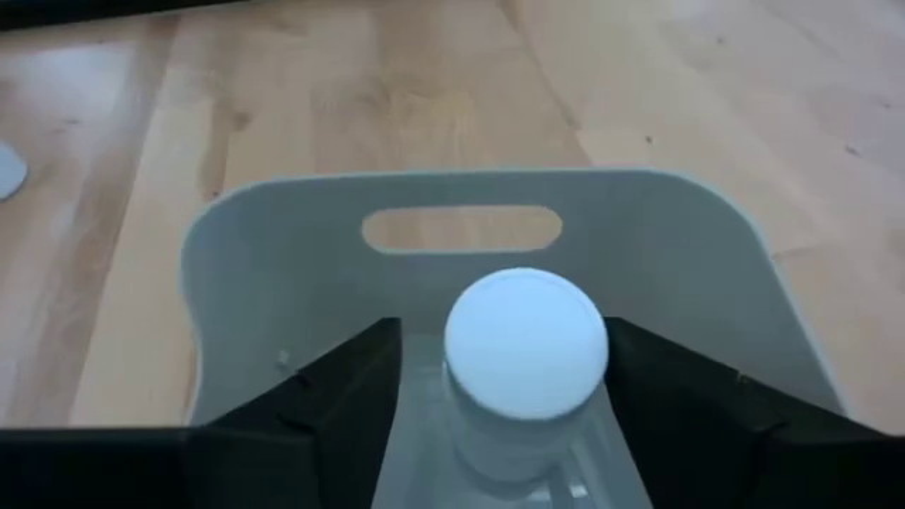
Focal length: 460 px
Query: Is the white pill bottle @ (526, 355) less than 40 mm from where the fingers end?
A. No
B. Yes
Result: B
